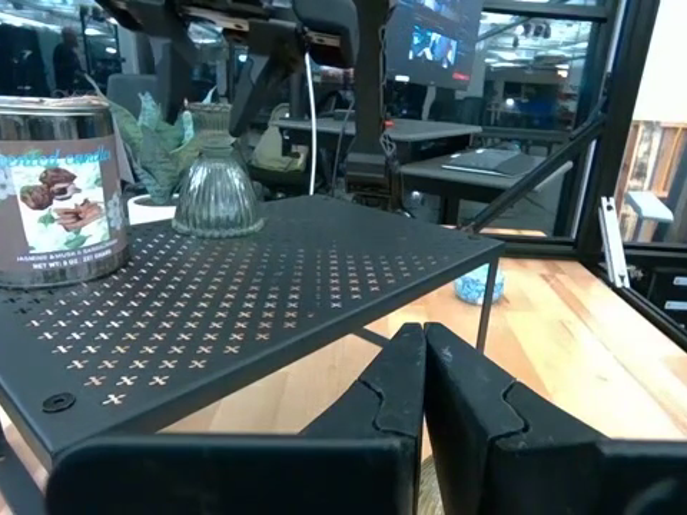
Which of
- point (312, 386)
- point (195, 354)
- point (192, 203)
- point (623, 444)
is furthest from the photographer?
point (312, 386)

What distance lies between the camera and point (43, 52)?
2786 mm

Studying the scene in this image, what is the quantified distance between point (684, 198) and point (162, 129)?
1809mm

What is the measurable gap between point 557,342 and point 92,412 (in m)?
0.459

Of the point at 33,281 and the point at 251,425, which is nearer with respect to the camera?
the point at 33,281

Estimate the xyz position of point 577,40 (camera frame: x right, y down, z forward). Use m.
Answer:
(1.605, -1.489, 3.064)

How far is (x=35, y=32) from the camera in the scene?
2.742 metres

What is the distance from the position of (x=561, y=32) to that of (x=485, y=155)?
2391 millimetres

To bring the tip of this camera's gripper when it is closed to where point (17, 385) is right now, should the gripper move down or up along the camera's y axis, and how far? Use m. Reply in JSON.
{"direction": "down", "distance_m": 0.026}

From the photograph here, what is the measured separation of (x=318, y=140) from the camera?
3.962 feet

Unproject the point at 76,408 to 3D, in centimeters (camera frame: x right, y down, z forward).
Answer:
(-9.0, 5.1, 16.1)

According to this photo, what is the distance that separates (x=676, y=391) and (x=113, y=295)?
47.2 cm

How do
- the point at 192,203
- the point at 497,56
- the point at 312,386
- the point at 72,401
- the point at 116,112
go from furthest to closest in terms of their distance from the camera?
the point at 497,56 > the point at 116,112 > the point at 312,386 > the point at 192,203 > the point at 72,401

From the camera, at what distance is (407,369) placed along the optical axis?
3.06 inches

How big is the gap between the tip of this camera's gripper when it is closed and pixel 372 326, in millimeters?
406

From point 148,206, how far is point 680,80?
10.684 ft

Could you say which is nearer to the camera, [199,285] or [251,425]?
[199,285]

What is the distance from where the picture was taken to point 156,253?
0.309 meters

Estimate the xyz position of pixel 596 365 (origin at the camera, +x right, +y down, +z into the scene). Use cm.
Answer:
(25.5, 10.9, 44.7)

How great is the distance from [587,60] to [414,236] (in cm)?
344.1

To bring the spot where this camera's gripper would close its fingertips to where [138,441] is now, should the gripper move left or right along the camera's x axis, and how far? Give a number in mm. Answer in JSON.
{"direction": "left", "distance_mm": 33}

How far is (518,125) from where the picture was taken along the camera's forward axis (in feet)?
10.729

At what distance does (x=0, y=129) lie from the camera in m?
0.222

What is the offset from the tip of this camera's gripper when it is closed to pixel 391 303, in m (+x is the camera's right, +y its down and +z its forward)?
(0.010, 0.006, 0.154)

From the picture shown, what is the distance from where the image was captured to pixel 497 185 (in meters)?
1.019

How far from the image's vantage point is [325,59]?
359 millimetres

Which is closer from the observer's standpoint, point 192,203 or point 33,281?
point 33,281
